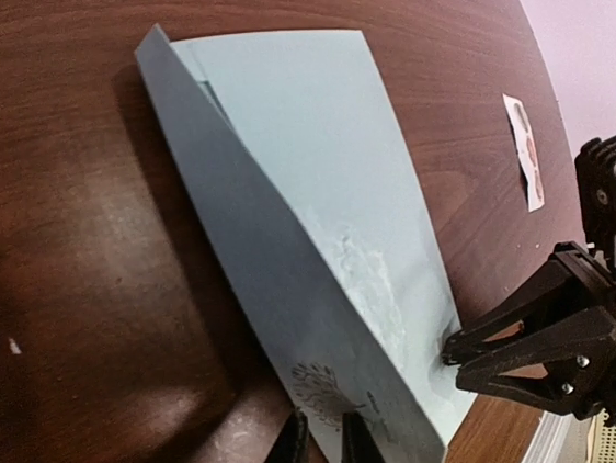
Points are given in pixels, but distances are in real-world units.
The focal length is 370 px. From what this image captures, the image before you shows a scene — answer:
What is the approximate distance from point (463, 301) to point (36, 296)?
7.93 inches

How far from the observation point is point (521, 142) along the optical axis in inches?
12.14

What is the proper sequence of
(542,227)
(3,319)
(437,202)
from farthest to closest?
(542,227)
(437,202)
(3,319)

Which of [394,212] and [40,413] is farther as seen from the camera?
[394,212]

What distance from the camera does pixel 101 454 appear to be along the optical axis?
0.249 ft

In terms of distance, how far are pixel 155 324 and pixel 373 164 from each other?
0.359 feet

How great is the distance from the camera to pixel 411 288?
16.4cm

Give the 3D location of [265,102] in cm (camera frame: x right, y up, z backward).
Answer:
(-1.5, 4.5, -12.4)

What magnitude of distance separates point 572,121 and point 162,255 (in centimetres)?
70.2

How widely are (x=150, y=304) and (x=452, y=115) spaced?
0.677 ft

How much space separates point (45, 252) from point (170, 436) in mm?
60

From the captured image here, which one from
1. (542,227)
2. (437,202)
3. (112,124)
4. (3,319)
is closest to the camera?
(3,319)

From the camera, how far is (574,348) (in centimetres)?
12.8

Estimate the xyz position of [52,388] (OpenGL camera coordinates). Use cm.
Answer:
(-6.5, -3.9, -7.2)

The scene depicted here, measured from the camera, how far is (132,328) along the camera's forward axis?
88mm

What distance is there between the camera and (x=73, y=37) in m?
0.083

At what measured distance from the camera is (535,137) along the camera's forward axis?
0.356m

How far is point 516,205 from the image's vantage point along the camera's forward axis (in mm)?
279

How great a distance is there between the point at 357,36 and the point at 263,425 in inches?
6.81

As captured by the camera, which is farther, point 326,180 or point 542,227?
point 542,227

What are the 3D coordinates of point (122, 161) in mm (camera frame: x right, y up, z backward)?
(-51, 19, -92)

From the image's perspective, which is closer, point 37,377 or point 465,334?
point 37,377

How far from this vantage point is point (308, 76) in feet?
0.455
